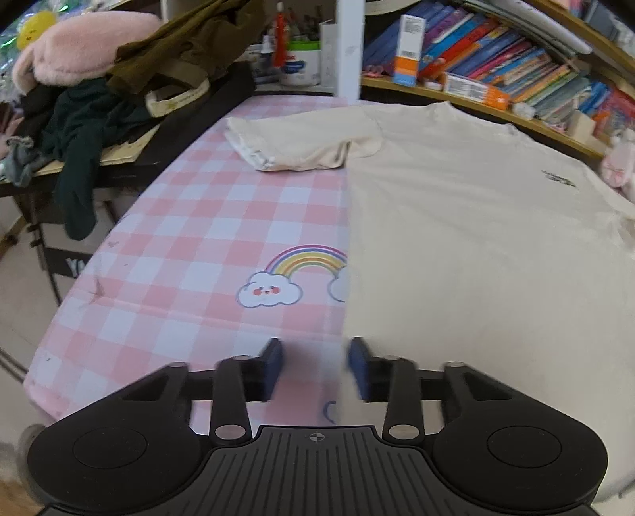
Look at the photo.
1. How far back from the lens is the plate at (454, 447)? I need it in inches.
not found
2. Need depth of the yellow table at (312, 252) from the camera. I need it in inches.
yellow table not visible
